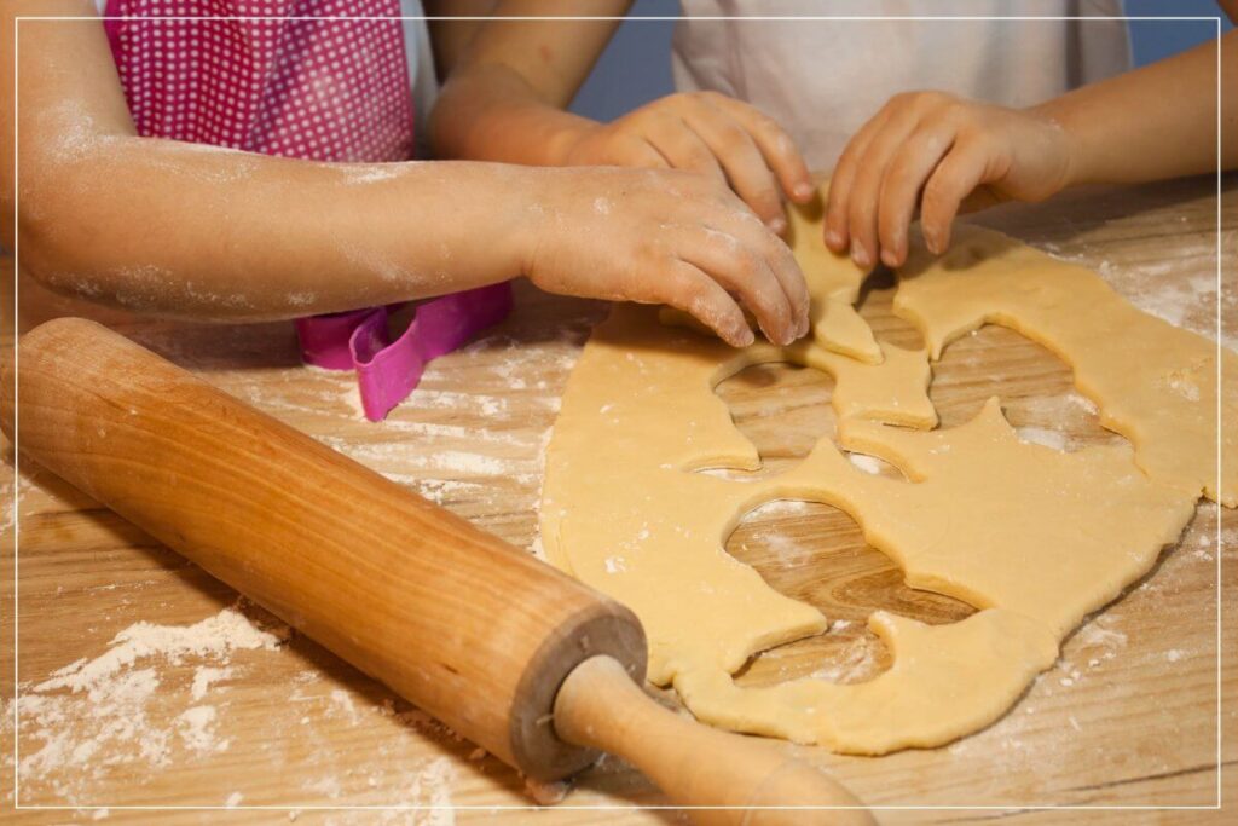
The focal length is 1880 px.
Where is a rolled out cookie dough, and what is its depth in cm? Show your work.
Location: (923, 521)
Edges: (547, 541), (1199, 462)
Size in the image = √((1199 - 547)² + (541 - 462)²) = 657 px
True size ≈ 22.5 cm
Distance = focal length × true size / size in the image = 1880 × 22.5 / 657 = 64.4 cm
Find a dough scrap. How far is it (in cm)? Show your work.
Location: (829, 284)
Edges: (800, 204), (866, 363)
Size in the image = √((866 - 800)² + (363 - 204)²) = 172 px
True size ≈ 6.9 cm
Distance = focal length × true size / size in the image = 1880 × 6.9 / 172 = 75.4 cm
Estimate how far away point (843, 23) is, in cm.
92.9
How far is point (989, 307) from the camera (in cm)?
75.0
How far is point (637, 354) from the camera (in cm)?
73.4
